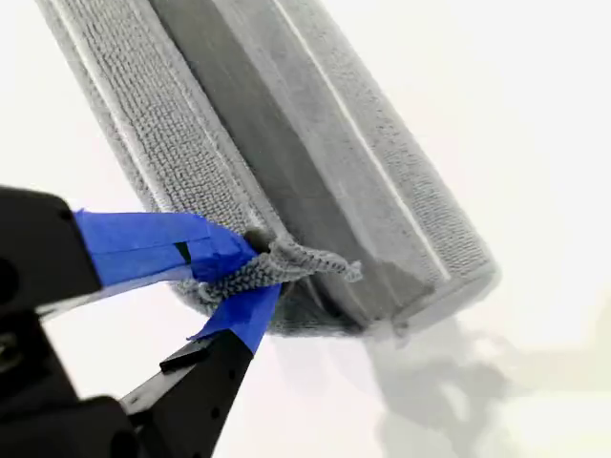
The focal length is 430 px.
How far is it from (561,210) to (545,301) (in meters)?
0.036

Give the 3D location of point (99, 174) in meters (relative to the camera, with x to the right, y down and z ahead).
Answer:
(-0.156, -0.040, 0.323)

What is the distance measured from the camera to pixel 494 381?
182 mm

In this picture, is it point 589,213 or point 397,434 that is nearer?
point 589,213

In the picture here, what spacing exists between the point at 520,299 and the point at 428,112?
0.085 meters

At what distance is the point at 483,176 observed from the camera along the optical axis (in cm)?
17.3

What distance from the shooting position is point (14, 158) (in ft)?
1.163

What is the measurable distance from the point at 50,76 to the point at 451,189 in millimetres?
315

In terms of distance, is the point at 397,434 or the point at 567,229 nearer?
the point at 567,229

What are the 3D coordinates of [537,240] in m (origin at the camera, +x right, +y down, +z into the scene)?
(0.087, 0.005, 0.165)

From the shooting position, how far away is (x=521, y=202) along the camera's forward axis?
166 mm

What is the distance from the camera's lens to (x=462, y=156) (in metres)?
0.176

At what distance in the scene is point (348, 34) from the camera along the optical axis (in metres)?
0.197

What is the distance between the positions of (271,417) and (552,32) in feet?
0.770

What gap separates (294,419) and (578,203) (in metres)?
0.182

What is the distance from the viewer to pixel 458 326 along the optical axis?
187 mm

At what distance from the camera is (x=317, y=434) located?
0.787 feet

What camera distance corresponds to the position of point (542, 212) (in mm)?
163

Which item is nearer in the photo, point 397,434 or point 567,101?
point 567,101

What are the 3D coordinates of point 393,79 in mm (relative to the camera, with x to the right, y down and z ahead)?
(37, -65, 188)
